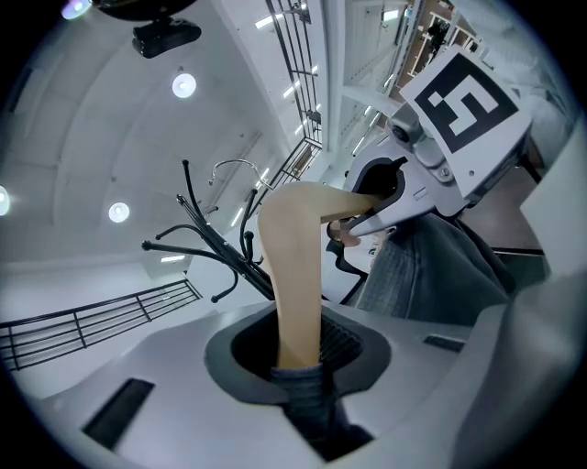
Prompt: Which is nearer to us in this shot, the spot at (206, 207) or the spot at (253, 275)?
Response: The spot at (253, 275)

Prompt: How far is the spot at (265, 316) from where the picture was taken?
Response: ~7.8 cm

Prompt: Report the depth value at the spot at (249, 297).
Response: ~272.7 cm

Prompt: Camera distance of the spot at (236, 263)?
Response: ~35.7 cm

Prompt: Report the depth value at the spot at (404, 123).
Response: ~7.8 cm

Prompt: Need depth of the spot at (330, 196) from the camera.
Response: ~12.5 cm

